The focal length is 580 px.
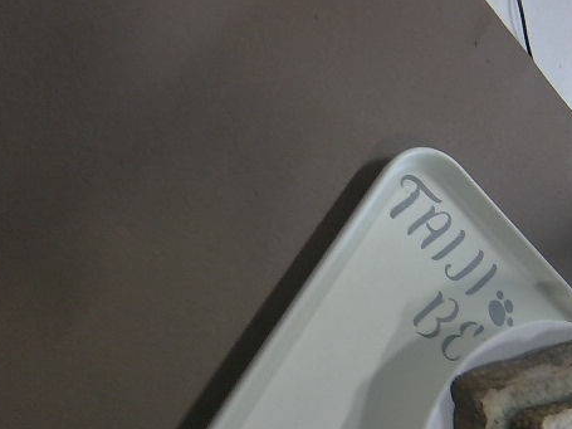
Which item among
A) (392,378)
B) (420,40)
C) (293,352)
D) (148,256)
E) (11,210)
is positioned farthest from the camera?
(420,40)

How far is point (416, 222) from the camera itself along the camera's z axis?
313 mm

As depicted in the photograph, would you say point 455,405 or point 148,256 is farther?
point 455,405

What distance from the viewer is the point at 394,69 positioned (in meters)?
0.327

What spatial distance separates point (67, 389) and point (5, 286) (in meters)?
0.045

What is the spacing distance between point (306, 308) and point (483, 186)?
14.0 cm

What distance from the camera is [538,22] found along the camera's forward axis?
22.37 inches

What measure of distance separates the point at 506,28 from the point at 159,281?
0.913ft

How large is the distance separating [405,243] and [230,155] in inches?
4.11

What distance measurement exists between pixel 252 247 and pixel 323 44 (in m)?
0.116

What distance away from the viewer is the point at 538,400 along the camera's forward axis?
0.269m

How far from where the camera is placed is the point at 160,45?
0.265m

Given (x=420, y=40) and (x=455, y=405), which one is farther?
(x=420, y=40)

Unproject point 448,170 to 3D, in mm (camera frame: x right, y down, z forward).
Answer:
(89, -24, 322)

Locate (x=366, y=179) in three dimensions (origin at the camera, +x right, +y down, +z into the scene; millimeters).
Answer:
(42, -18, 304)

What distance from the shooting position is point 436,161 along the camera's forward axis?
319 millimetres

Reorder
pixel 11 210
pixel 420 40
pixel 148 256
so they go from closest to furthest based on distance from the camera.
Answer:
pixel 11 210 < pixel 148 256 < pixel 420 40

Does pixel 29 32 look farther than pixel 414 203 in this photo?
No

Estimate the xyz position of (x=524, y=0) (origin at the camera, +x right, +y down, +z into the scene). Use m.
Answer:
(0.228, -0.204, 0.564)

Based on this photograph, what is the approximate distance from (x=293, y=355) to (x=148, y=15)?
0.166m

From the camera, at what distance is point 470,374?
0.273 meters

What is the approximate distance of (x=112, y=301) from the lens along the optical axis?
0.234m

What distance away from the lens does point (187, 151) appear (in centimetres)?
26.1
